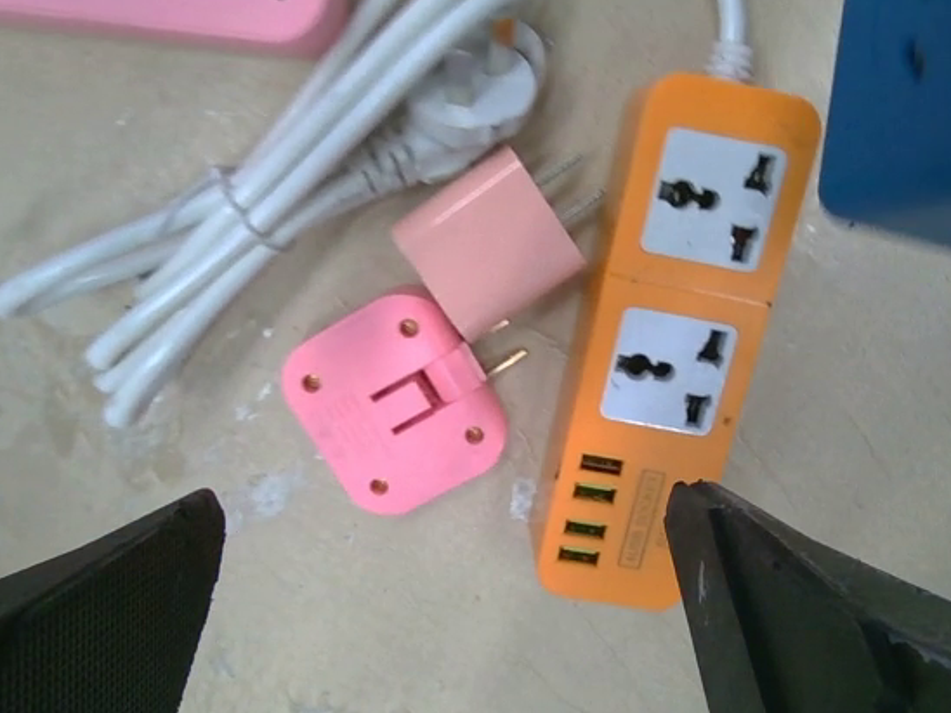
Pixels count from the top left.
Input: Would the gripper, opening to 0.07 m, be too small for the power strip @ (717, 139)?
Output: No
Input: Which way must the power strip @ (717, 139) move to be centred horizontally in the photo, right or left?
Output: Left
